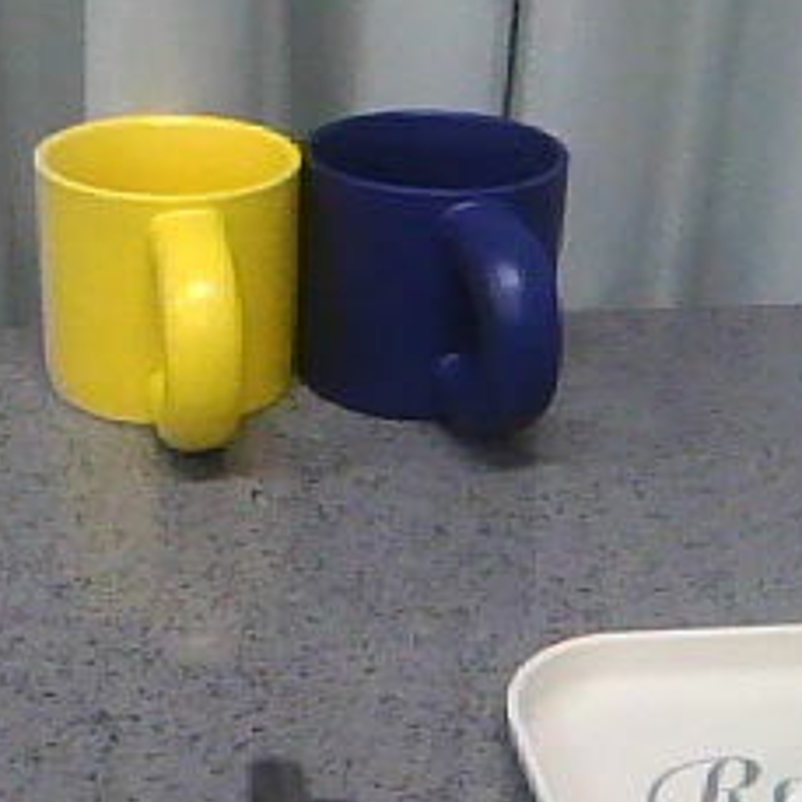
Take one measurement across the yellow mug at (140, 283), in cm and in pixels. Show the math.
Physical span ≈ 8.3 cm
Endpoints: (43, 283), (292, 283)
Span in the image = 292 − 43 = 249 px
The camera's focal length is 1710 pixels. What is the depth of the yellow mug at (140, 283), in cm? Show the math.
Distance = focal length × physical span ÷ span in the image = 1710 × 8.3 ÷ 249 = 57.0 cm
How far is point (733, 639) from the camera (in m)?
0.445
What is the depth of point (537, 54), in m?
0.609
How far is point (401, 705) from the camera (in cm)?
43.7
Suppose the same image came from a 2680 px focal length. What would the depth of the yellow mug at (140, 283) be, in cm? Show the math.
Distance = focal length × physical span ÷ span in the image = 2680 × 8.3 ÷ 249 = 89.3 cm
